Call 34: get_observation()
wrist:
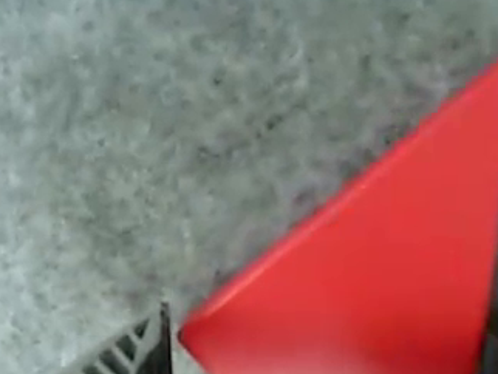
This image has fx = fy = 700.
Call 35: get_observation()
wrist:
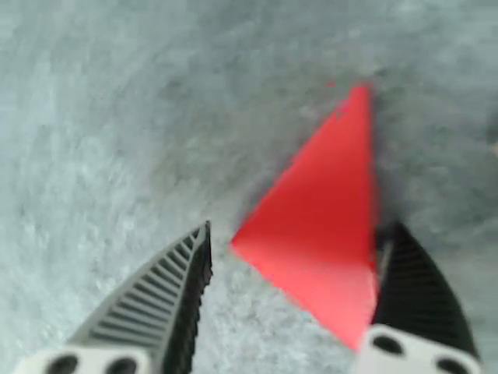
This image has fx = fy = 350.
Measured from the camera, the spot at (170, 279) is 97 mm away.
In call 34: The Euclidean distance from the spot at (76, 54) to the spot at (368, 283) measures 58 mm.
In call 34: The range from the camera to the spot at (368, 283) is 103 mm.
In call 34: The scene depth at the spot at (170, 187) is 114 mm.
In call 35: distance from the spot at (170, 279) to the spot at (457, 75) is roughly 101 mm
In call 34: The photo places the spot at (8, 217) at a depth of 117 mm.
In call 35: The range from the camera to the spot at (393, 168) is 114 mm.
